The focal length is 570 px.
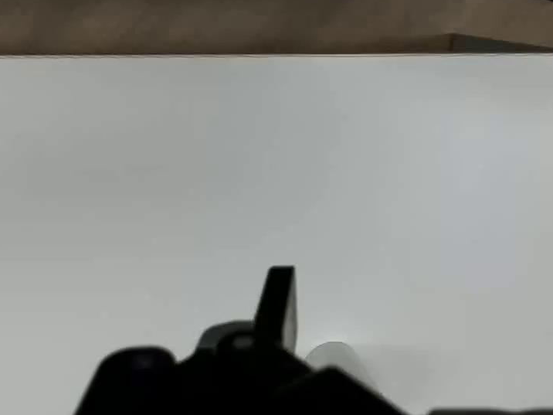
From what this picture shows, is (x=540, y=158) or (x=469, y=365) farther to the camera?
(x=469, y=365)

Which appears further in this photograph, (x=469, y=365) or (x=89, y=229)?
(x=469, y=365)

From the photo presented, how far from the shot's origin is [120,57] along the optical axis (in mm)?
538

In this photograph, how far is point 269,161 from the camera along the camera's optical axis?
0.593 metres

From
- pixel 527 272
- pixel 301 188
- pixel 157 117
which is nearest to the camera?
pixel 157 117

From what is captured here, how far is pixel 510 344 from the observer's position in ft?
2.406

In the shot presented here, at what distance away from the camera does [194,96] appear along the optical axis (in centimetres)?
56.0

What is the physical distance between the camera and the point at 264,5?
1.349 meters

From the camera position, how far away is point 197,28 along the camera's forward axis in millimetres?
1345

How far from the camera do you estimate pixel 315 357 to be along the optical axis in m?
0.662

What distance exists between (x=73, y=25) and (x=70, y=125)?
2.812 ft

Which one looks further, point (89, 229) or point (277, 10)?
point (277, 10)

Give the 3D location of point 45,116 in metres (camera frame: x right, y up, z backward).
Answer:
(-0.207, 0.082, -0.545)

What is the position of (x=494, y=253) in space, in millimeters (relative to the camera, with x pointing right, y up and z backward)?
(272, -58, -680)

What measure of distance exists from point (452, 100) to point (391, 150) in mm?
87

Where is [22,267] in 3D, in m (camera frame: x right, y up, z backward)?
(-0.246, -0.060, -0.587)

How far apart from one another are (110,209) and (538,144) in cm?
48.1

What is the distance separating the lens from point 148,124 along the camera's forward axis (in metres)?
0.562

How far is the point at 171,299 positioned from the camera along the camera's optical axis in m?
0.625

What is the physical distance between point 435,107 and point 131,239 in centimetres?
34.8

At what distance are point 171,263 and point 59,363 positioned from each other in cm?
16.0

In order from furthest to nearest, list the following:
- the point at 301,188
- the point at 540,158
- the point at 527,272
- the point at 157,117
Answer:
1. the point at 527,272
2. the point at 540,158
3. the point at 301,188
4. the point at 157,117

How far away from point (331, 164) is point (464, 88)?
0.168 metres
